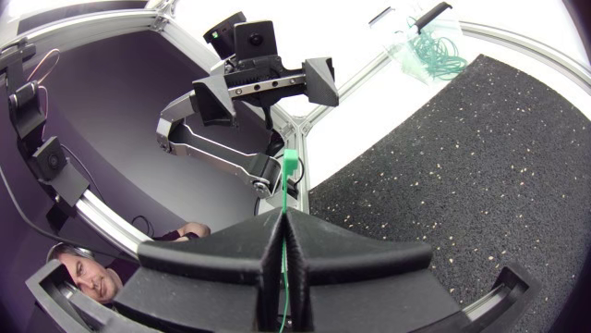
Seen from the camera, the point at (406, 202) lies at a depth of 11.8 inches.
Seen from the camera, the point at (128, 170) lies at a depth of 43.6 inches.
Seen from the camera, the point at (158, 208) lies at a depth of 45.5 inches.
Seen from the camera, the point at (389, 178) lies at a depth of 14.3 inches.
